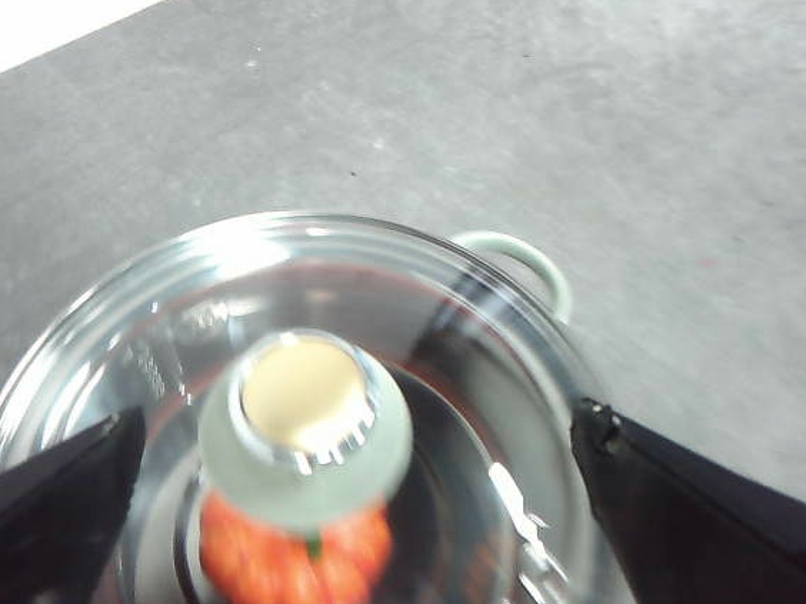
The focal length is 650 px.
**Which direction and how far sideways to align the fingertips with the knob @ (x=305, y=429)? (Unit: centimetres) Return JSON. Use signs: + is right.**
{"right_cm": -1.7}

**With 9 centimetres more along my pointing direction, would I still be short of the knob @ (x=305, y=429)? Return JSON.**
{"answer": false}

